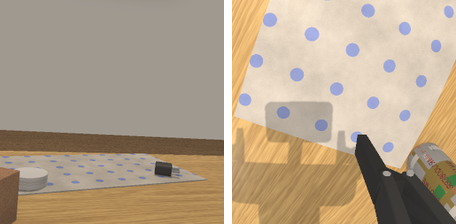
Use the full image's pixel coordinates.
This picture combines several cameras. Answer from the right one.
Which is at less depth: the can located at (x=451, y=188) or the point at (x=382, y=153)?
can located at (x=451, y=188)
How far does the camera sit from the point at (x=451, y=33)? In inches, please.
10.2
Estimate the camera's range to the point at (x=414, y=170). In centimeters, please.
28.9
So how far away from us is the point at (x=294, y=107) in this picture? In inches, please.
10.2
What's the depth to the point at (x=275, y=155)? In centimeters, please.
28.0
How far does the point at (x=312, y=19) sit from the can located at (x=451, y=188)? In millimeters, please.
229
